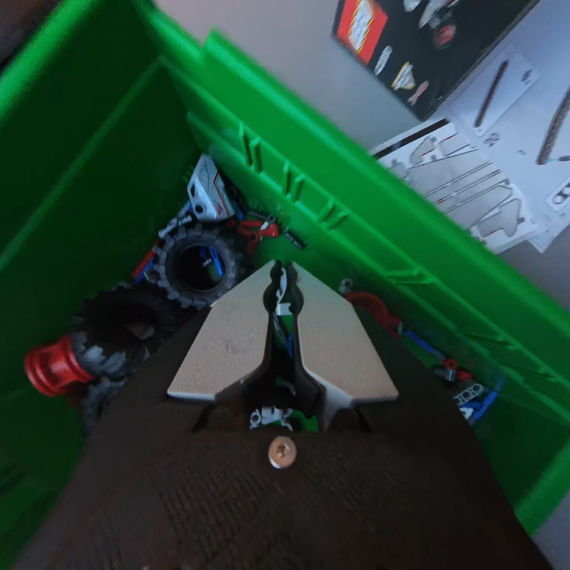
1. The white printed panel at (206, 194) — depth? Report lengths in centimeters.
14.8 centimeters.
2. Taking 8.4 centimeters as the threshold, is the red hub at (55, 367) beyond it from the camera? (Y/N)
Y.
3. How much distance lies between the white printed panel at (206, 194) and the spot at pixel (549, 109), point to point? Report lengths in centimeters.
24.9 centimeters.
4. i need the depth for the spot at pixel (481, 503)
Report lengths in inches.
1.8 inches.
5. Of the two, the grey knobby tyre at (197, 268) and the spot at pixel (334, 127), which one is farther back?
The grey knobby tyre at (197, 268).
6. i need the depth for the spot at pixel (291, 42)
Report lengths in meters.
0.172 meters.
